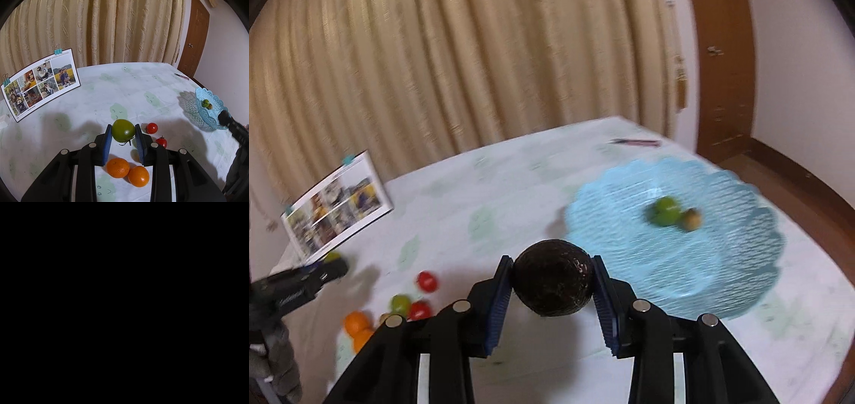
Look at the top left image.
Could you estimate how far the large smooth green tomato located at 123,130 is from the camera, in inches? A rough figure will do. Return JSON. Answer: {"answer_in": 4}
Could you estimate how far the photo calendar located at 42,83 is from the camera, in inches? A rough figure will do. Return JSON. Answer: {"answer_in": 9}
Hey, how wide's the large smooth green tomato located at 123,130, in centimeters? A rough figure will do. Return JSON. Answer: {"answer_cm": 3}
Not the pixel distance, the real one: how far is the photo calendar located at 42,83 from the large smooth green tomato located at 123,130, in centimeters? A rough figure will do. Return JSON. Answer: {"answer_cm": 29}
